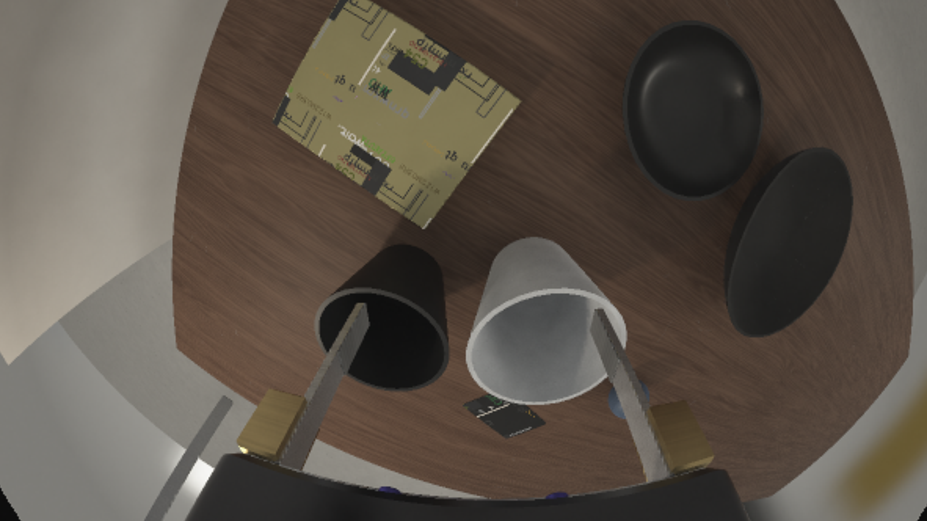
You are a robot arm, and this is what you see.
left or right for the box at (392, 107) Answer: left
Along the approach axis only, how far from the fingertips to the box? In metres, please. Answer: about 0.081 m
Would a move to the left bring the gripper in line with the surface at (716, 115)? (Y/N) Answer: N
From the hand camera, give the card's vertical offset from the gripper centerline. In metres, please. Answer: down by 0.216 m
Using the camera on the wrist, should the hand be nudged up or down to point right at the box? Answer: up
Question for the scene: gripper goes 0.2 m ahead in its facing direction — is the cup at (540, 328) still beyond it? (Y/N) Answer: N
